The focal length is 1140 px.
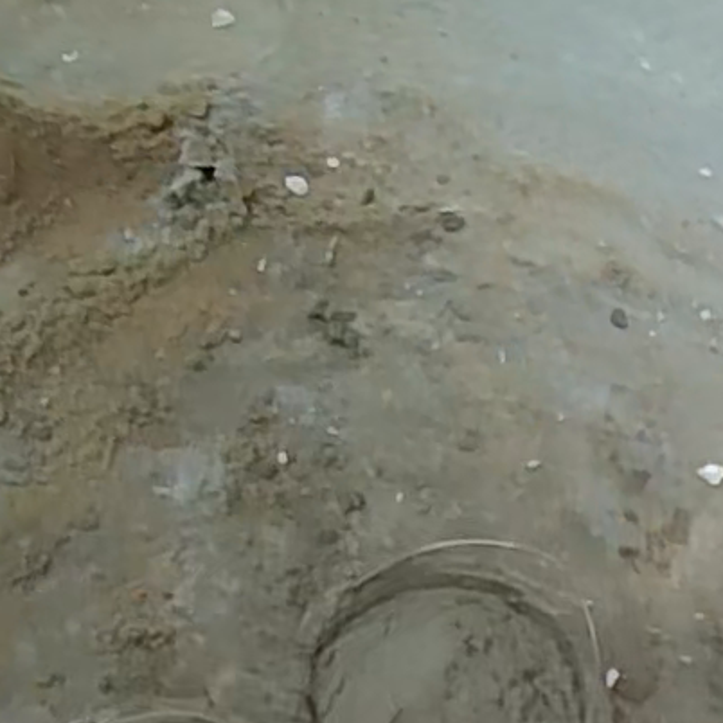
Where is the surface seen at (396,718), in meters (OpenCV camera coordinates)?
(0.028, 0.284, 0.894)

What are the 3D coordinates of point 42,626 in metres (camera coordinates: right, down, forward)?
(-0.309, 0.257, 1.093)

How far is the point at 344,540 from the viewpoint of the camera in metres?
1.168

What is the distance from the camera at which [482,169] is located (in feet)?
4.923

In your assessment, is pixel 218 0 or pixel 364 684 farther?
pixel 218 0

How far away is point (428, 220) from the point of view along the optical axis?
56.79 inches

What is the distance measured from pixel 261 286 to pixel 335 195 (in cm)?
17.7

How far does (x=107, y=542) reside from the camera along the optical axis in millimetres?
1161

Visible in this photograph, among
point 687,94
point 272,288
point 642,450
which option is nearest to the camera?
point 642,450

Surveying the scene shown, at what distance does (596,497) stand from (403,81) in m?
0.697

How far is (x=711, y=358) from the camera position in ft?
4.308

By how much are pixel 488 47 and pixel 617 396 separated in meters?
0.650

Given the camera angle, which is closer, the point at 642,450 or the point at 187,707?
the point at 187,707

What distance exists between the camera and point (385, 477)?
3.990 ft

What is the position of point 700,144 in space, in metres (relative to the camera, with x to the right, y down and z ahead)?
(0.459, -0.293, 1.559)

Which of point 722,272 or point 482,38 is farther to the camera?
point 482,38

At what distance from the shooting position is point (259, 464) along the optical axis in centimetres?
121.2

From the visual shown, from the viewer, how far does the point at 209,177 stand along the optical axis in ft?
4.649

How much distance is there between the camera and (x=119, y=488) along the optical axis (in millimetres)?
1199

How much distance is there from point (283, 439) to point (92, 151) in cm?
45.5

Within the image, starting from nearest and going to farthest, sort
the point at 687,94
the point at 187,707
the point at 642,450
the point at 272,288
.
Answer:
the point at 187,707 < the point at 642,450 < the point at 272,288 < the point at 687,94

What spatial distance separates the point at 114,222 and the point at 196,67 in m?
0.303

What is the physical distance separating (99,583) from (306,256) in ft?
1.559
